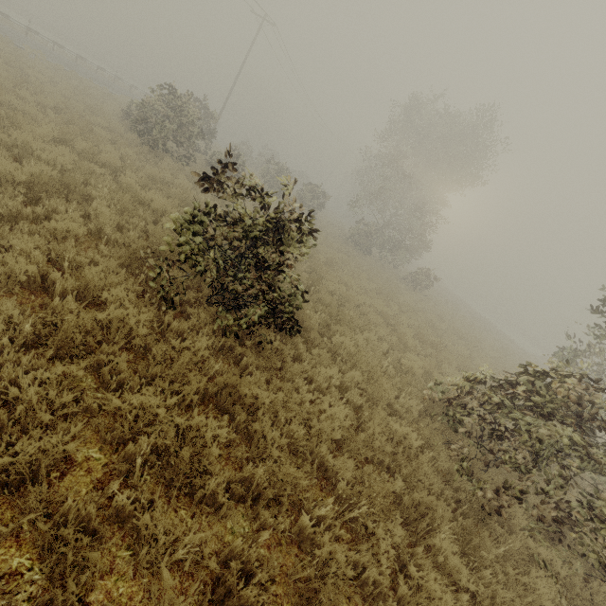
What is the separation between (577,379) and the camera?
5.47 metres

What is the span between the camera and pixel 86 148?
8766mm

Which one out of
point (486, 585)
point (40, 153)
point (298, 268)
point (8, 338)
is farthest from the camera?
point (298, 268)

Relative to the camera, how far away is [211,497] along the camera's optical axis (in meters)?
3.19

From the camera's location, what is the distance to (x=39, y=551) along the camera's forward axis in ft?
7.55

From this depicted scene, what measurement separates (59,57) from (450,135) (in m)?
30.9

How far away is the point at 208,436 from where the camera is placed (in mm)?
3254

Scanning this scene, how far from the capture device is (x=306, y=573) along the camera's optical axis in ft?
9.52

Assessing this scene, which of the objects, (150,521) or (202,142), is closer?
(150,521)

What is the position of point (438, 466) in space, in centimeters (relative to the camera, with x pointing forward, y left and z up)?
(552, -247, -297)

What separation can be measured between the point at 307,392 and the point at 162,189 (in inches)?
349

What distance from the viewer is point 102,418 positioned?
10.6 feet

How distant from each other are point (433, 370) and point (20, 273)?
9832 mm

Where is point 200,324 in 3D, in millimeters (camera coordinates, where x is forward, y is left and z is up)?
(5250, 1780, -369)

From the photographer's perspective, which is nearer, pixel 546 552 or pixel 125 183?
pixel 546 552

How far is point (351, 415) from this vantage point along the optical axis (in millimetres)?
5395

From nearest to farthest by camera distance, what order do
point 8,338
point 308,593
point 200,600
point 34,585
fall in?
point 34,585, point 200,600, point 308,593, point 8,338

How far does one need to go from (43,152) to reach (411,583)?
10533 mm

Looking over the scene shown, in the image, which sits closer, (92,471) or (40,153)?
(92,471)

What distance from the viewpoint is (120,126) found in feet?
45.4
